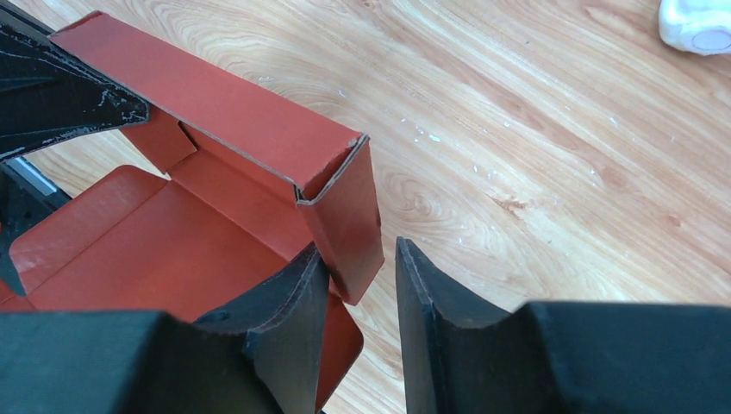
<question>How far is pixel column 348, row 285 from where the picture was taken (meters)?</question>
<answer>approx. 0.136 meters</answer>
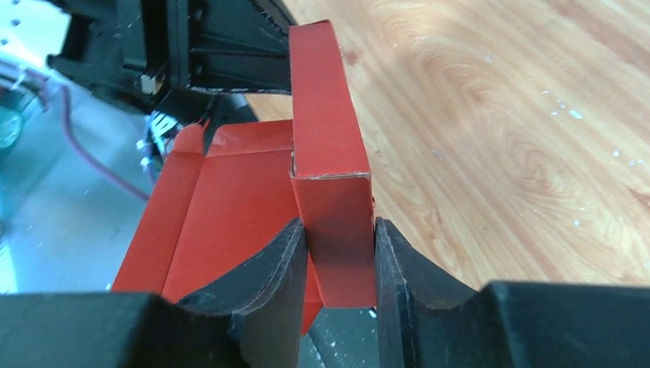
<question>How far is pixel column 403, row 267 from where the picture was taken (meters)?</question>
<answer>approx. 0.094 meters</answer>
